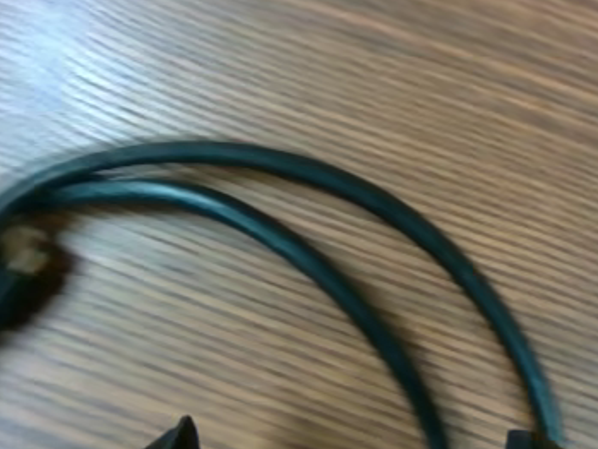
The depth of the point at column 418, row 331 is 5 inches.
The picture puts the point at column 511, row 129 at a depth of 5 inches.
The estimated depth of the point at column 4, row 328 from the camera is 5 inches.
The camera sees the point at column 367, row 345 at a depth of 5 inches.
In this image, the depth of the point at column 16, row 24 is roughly 5 inches.
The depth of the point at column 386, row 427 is 5 inches.
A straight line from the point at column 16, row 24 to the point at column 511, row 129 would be 4 inches long.
